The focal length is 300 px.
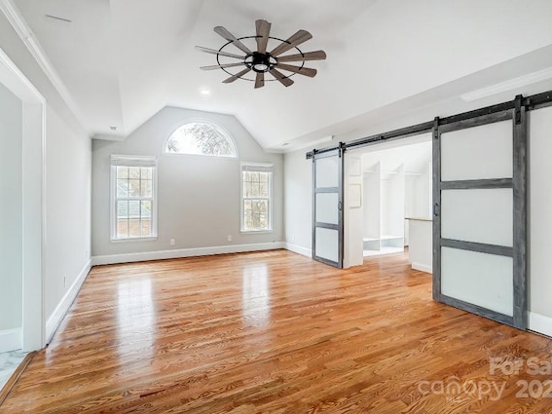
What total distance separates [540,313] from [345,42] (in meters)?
3.42

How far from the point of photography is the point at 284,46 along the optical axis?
2806 millimetres

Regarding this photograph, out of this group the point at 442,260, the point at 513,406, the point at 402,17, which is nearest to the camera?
the point at 513,406

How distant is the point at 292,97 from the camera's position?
16.1 ft

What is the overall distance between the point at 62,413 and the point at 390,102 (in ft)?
13.8

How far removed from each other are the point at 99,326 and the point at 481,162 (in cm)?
442

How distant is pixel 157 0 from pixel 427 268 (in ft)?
17.6

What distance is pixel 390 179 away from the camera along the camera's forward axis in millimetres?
7998

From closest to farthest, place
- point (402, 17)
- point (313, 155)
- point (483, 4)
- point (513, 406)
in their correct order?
point (513, 406) → point (483, 4) → point (402, 17) → point (313, 155)

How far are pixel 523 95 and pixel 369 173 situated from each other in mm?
4599

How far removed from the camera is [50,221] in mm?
2882

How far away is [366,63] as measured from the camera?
3.46 meters

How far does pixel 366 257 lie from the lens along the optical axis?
651 centimetres

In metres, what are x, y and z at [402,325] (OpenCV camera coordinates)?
(1.28, 1.20, 2.98)

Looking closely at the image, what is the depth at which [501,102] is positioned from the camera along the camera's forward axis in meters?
3.04

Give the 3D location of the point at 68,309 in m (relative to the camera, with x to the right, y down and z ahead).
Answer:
(-2.43, 1.20, 3.48)

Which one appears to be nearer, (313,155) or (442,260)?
(442,260)

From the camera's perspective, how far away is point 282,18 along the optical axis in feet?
10.2

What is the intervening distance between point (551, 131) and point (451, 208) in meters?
1.20

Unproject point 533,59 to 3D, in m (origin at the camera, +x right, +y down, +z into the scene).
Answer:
(2.21, -1.26, 2.52)

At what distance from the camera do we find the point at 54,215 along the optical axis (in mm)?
3017

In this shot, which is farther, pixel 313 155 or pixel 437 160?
pixel 313 155

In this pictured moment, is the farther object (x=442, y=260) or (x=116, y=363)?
(x=442, y=260)
